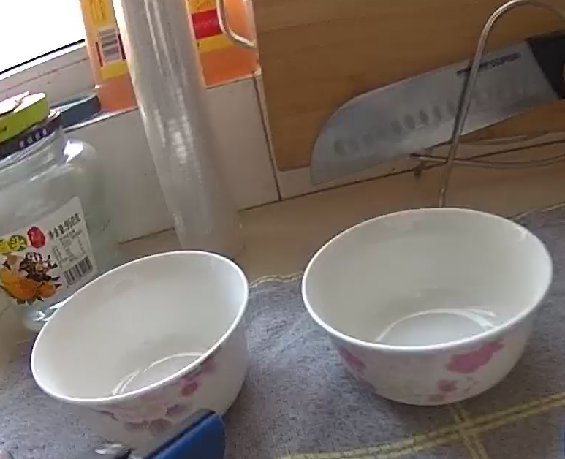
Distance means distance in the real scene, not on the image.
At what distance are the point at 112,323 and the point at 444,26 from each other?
10.93 inches

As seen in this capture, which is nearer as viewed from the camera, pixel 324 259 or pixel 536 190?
pixel 324 259

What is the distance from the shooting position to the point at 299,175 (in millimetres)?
452

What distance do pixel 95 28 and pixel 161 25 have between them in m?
0.12

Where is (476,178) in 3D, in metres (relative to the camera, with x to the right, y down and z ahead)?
(0.152, -0.042, 0.410)

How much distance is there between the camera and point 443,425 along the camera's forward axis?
0.693ft

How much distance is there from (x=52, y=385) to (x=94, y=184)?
0.18 meters

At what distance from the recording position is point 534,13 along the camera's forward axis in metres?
0.33

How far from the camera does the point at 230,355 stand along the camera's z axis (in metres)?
0.22

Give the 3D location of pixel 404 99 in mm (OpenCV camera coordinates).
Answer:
(77, -85, 342)

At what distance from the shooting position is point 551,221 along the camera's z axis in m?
0.33

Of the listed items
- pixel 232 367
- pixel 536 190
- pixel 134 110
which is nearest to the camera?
pixel 232 367

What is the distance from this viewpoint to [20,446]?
258 millimetres

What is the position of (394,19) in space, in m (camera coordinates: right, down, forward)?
(0.070, -0.143, 0.343)

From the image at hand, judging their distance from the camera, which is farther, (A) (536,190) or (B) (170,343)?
(A) (536,190)

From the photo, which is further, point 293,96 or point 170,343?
point 293,96

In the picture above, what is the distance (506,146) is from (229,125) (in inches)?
8.80

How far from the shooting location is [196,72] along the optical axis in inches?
13.43

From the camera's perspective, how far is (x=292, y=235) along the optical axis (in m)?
0.40

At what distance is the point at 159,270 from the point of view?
0.945 ft

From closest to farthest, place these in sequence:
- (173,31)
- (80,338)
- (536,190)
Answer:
1. (80,338)
2. (173,31)
3. (536,190)

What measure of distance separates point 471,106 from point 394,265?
139mm

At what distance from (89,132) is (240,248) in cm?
16.0
